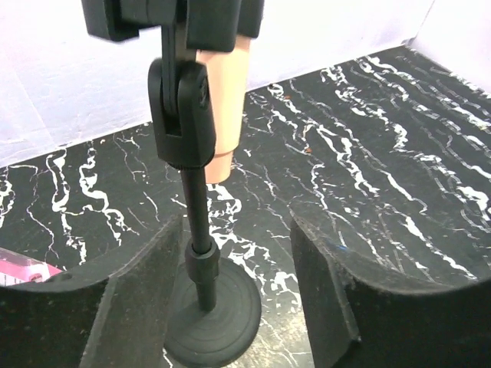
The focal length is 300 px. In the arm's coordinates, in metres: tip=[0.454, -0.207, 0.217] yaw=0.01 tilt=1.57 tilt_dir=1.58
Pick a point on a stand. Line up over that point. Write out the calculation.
Stand: pixel (215, 317)
Going straight down, the gripper lands at: (225, 329)
Gap right in the image ~ -0.010 m
Gap up in the image ~ 0.011 m
Image right, in the arm's axes = (cos(yaw), sin(yaw)) = (cos(0.01), sin(0.01)) = (1.000, 0.010)
Image up, in the arm's axes = (-sin(yaw), cos(yaw)) = (-0.010, 1.000)
Move = gap right * image right + gap up * image up = -0.010 * (1.000, 0.010) + 0.011 * (-0.010, 1.000) = (-0.010, 0.011) m
Target = tip + move = (0.454, -0.207) + (-0.010, 0.011) = (0.444, -0.196) m
Length of the move = sqrt((-0.010)**2 + 0.011**2) = 0.015 m
Lined up before moving (within 0.02 m)? 0.015 < 0.02, so yes
